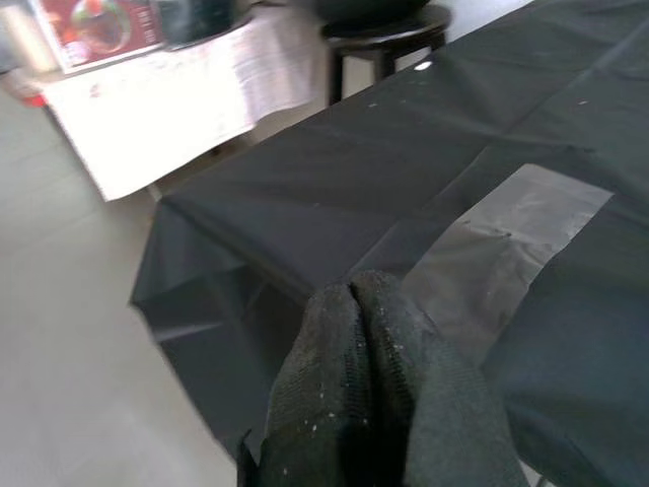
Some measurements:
What's the depth to the black cloth at pixel (427, 163)? [m] 0.321 metres
distance from camera to the spot at (315, 40)? [m] 0.883 metres
How far away from the viewer does the spot at (553, 348) sit? [m] 0.198 metres
What's the spatial distance between the spot at (557, 80) and the spot at (553, 348)? [m] 0.316 metres
Less than 0.1 metres from the camera: is that where the spot at (537, 334) is? (Y/N) N
From the camera's point of view, is the spot at (441, 197) more than 0.14 metres away? (Y/N) Y
How far does the camera sit from the spot at (557, 80)? [m] 0.402 metres
